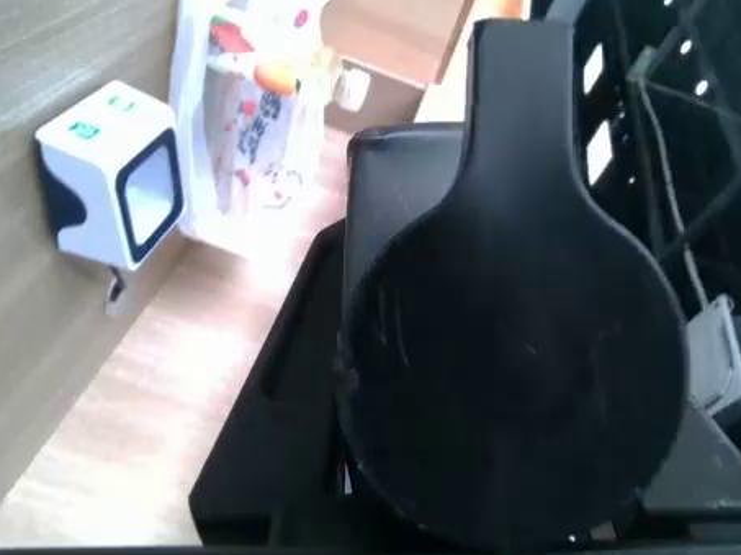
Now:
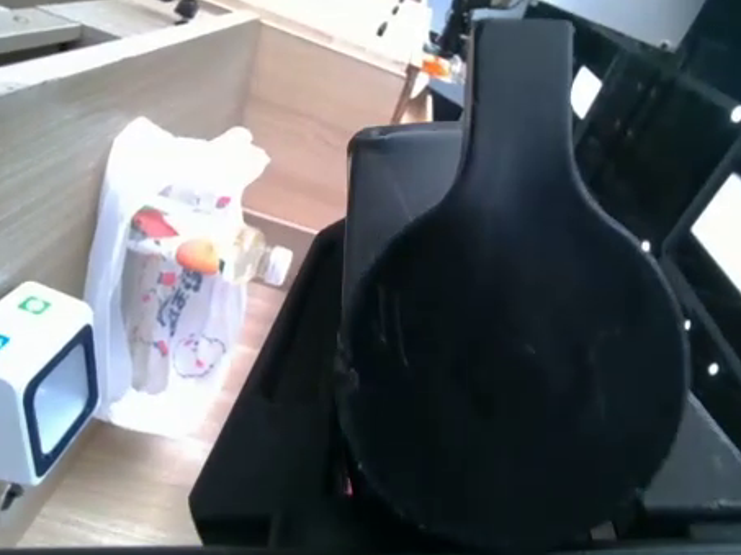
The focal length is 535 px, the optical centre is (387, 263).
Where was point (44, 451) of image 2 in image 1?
[138, 241]
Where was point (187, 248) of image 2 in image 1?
[264, 66]
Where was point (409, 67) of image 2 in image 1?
out of view
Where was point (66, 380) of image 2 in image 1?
[153, 179]
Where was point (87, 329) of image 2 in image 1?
[170, 133]
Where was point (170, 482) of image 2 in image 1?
[253, 300]
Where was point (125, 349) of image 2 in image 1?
[209, 174]
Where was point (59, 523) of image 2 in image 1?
[158, 322]
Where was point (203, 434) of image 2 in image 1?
[284, 264]
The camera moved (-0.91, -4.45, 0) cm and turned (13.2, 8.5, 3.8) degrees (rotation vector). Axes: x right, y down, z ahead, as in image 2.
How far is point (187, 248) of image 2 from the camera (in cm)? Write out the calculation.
Match in image 1: (264, 66)
Lens distortion: small
Without the rotation = (264, 66) rotated by (-13.2, -8.5, -3.8) degrees = (177, 202)
Shift in y = 202 - 248 = -46 px
Pixels from centre = 202 - 263 = -61 px
Depth = (focal length × move down - pixels from centre × move ahead) / shift = (535 × (-4.45) - (-61) × 0) / (-46) = (-2380.75 - 0) / (-46) = -2380.75 / (-46) = 51.8 cm
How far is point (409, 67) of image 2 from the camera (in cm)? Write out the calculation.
Match in image 1: out of view, so can't triangulate
Estimated depth ≈ 85.3 cm
